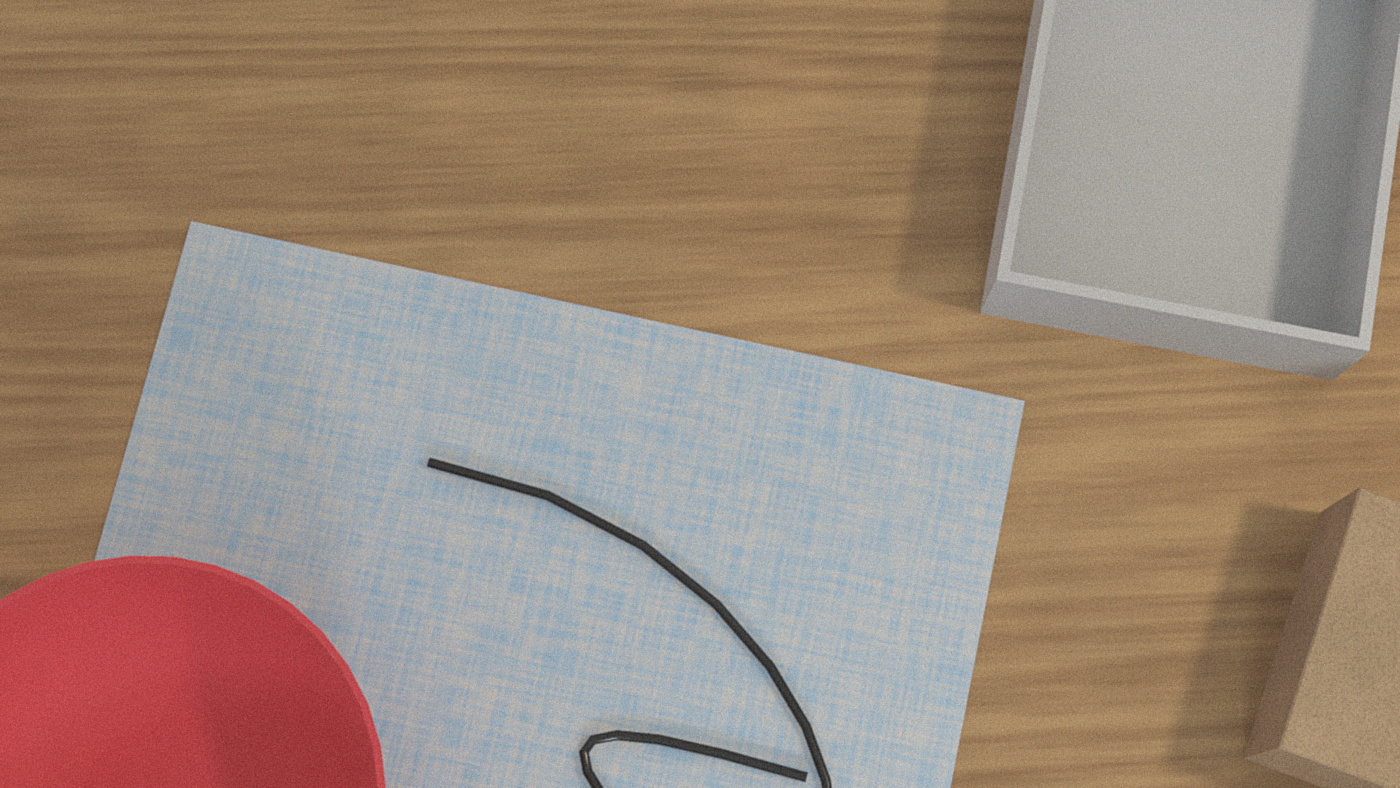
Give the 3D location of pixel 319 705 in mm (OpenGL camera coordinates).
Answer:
(-149, -122, -878)

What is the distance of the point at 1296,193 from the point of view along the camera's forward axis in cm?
95.8

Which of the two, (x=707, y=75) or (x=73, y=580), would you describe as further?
(x=707, y=75)

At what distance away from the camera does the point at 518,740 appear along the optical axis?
35.60 inches

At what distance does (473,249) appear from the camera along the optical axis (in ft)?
3.12

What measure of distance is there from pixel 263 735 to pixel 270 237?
210mm

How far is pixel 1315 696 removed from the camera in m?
0.85

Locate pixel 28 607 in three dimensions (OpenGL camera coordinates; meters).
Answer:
(-0.256, -0.081, -0.855)

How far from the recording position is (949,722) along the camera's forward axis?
2.977 feet

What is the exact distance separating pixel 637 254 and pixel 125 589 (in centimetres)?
25.2

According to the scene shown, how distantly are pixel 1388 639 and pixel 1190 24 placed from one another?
283 millimetres

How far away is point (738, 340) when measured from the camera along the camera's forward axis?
94.3 cm

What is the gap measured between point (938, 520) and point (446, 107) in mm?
275

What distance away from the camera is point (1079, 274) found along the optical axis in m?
0.95

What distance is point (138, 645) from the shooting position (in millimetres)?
891

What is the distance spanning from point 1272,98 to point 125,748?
1.809 feet

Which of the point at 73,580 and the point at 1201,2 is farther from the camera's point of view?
the point at 1201,2

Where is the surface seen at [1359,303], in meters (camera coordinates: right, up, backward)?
(0.265, 0.036, -0.904)

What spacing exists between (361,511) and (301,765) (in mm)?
106

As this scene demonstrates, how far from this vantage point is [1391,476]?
3.061ft
